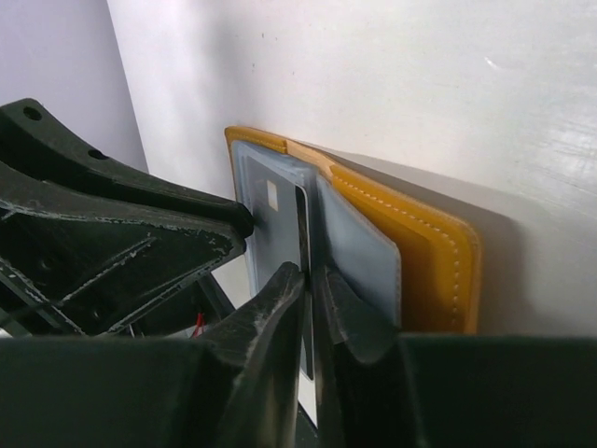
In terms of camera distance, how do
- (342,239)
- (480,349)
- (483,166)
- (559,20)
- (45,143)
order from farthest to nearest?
(45,143), (342,239), (483,166), (559,20), (480,349)

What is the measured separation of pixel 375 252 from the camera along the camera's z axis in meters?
0.11

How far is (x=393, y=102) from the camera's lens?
0.337ft

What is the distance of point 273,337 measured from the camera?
0.256 feet

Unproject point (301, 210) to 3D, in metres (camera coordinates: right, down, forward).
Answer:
(0.001, -0.005, 0.143)

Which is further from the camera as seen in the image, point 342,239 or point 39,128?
point 39,128

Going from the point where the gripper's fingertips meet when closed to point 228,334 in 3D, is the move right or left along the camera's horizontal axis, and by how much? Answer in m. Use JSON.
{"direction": "left", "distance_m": 0.017}

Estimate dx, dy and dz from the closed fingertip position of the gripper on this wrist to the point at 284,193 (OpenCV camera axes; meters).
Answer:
(-0.009, -0.029, 0.003)

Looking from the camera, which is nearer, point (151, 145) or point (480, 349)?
point (480, 349)

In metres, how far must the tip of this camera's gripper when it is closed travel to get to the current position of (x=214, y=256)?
0.04

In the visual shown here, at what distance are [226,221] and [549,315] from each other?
0.14 m

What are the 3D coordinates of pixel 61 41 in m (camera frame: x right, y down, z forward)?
(-0.315, -0.242, 0.541)

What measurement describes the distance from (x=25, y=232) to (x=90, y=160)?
0.145 feet

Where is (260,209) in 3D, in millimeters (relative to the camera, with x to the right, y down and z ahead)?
(-17, -6, 182)

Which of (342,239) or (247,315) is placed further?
(342,239)

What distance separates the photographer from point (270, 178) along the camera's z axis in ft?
0.54

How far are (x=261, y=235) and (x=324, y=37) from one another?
3.72 inches

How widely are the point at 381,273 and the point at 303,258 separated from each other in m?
0.05

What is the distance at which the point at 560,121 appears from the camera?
6.7 centimetres

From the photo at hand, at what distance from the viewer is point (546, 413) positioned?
0.03 metres

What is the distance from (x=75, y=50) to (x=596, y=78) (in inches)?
25.16

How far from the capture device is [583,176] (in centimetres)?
6.6

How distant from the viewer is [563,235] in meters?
0.07

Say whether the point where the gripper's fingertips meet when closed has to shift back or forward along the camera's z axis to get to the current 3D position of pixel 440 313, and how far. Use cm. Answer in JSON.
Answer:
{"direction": "back", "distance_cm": 5.2}

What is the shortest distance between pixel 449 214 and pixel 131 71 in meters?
0.51

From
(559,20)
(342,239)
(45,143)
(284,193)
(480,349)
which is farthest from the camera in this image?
(45,143)

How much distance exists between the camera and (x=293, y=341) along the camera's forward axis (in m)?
0.11
